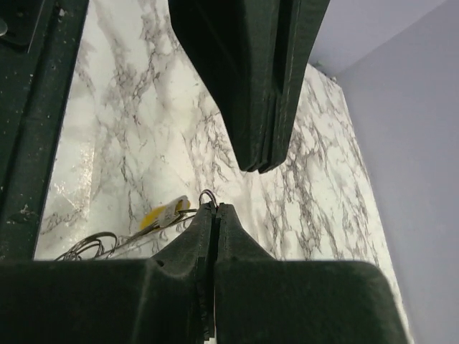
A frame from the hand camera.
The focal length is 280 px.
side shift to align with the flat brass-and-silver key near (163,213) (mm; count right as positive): -69
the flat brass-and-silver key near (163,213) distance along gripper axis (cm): 9
